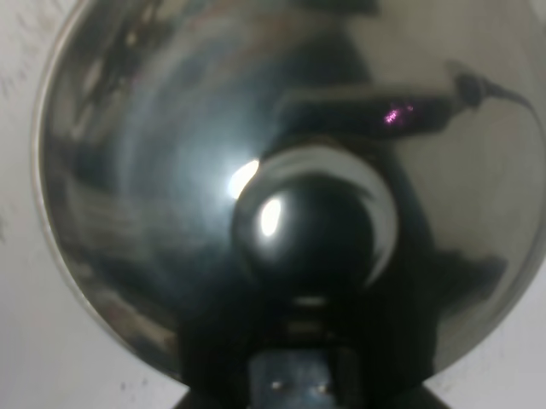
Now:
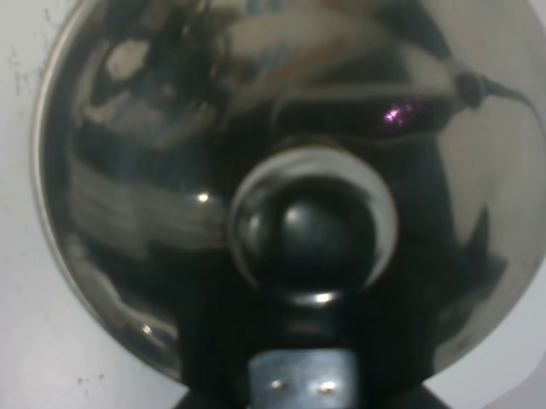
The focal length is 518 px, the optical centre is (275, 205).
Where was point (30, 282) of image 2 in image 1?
[61, 288]
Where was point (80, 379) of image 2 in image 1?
[130, 390]
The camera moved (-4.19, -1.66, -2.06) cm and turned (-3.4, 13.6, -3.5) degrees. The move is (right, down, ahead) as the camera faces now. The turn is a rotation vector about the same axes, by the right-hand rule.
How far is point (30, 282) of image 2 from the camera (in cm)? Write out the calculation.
Same point in image 1: (61, 288)
Lens distortion: small
Corrected for the turn = (61, 288) rotated by (3.4, -13.6, 3.5) degrees = (-104, 247)
Shift in x = -104 - 30 = -134 px
Pixels from centre = -104 - 275 = -379 px
Depth = (focal length × move right - pixels from centre × move ahead) / shift = (518 × (-4.19) - (-379) × (-2.06)) / (-134) = (-2170.42 - 780.74) / (-134) = -2951.16 / (-134) = 22.0 cm
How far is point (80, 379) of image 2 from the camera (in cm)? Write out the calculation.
Same point in image 1: (130, 390)
Lens distortion: small
Corrected for the turn = (130, 390) rotated by (3.4, -13.6, 3.5) degrees = (-22, 359)
Shift in x = -22 - 80 = -102 px
Pixels from centre = -22 - 275 = -297 px
Depth = (focal length × move right - pixels from centre × move ahead) / shift = (518 × (-4.19) - (-297) × (-2.06)) / (-102) = (-2170.42 - 611.82) / (-102) = -2782.24 / (-102) = 27.3 cm
